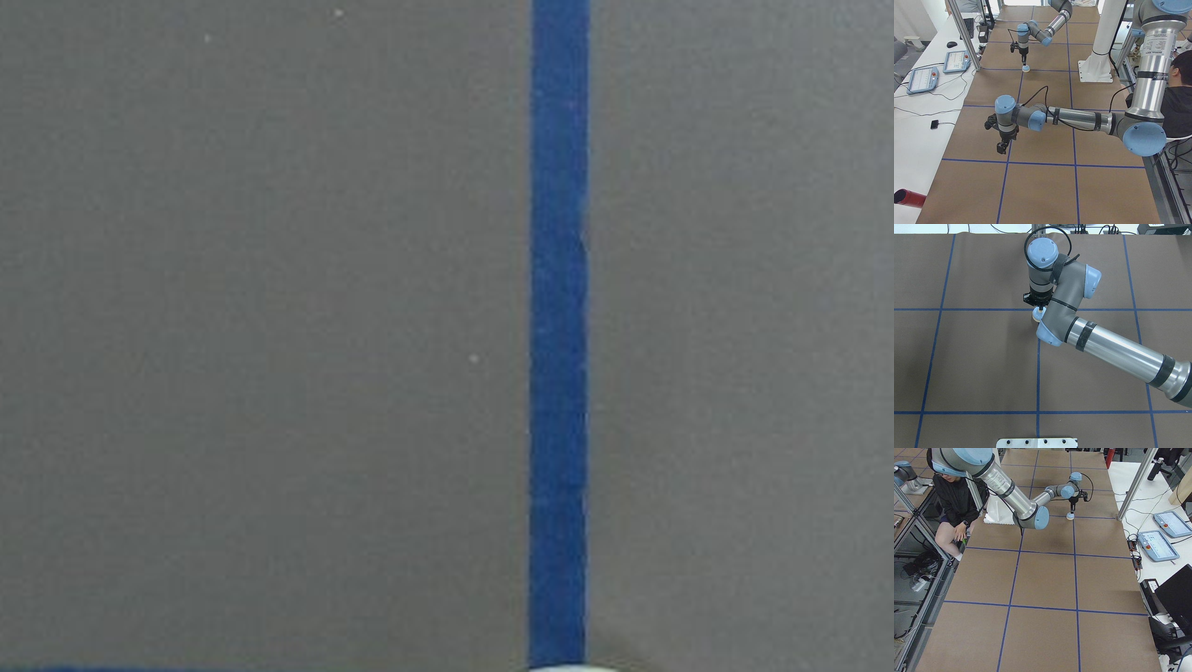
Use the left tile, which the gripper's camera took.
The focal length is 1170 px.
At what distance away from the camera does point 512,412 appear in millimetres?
202

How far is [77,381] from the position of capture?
209 mm

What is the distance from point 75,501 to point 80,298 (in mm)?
35

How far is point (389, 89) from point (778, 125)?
0.07 m

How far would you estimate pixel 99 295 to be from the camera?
20.9 centimetres

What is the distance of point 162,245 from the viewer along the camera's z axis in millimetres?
208

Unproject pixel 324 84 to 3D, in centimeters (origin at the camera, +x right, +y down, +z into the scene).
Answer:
(-2.1, -4.4, 20.5)

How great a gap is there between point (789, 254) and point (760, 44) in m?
0.04

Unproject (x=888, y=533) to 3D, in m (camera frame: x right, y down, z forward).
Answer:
(0.075, 0.034, 0.197)

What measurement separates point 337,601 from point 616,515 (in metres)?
0.05

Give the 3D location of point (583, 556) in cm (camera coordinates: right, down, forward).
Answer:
(2.4, 3.8, 20.1)

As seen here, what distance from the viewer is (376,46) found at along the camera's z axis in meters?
0.20

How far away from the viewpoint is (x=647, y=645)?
0.20 metres

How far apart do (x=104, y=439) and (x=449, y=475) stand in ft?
0.20

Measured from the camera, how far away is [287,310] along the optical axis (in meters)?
0.21

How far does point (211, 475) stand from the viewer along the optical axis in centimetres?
20.6

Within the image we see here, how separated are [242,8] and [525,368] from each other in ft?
0.26

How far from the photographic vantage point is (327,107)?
0.20 m
